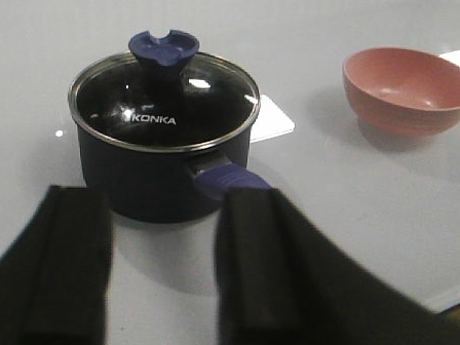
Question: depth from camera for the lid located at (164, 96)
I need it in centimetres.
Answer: Roughly 42 centimetres from the viewpoint.

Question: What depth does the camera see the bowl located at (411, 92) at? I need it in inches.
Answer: Somewhere near 23 inches.

